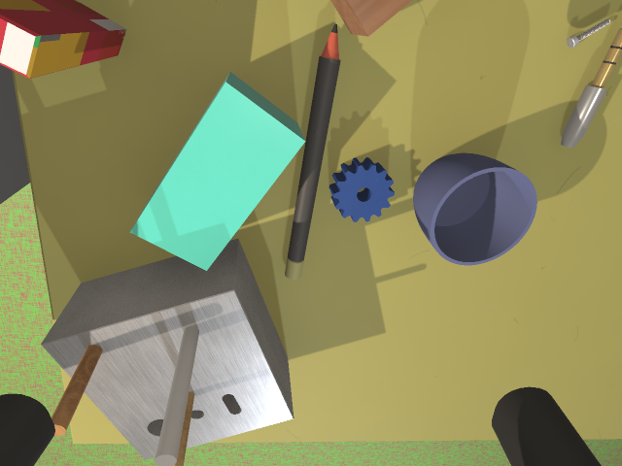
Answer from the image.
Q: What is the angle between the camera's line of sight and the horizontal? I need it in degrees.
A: 59
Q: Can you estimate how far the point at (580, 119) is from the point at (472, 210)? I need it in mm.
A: 77
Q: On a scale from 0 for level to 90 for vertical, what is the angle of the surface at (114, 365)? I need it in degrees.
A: 0
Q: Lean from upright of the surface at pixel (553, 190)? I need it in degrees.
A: 90
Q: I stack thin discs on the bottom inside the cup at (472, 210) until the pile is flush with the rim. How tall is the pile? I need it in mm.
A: 36
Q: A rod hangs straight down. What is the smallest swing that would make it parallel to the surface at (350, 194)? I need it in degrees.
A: 90
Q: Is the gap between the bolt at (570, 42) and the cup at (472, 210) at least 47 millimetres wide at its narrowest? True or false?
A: true
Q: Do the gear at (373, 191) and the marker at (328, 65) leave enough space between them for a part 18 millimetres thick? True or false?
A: false
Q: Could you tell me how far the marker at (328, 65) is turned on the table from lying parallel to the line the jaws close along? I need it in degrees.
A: 80
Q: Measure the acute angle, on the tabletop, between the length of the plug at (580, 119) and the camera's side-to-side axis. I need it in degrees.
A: 80
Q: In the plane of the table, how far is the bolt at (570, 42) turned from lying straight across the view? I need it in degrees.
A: 29
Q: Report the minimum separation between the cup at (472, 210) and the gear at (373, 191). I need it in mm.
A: 14
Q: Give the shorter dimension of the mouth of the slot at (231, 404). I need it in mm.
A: 8
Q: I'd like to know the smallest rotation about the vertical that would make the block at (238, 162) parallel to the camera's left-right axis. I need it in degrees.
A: 52
